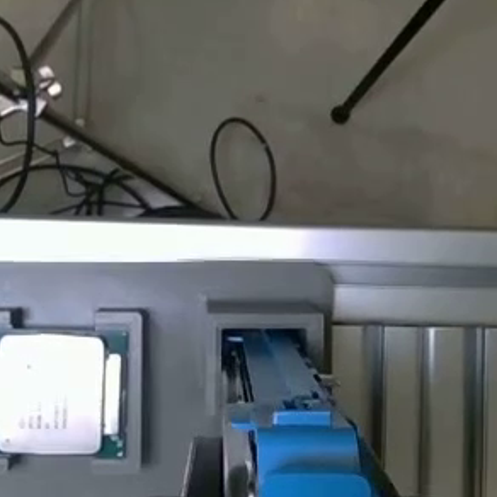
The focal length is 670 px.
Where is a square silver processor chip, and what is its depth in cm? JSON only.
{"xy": [45, 377], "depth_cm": 23.7}
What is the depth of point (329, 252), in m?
0.262
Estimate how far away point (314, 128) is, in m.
1.122
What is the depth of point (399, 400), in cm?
26.1
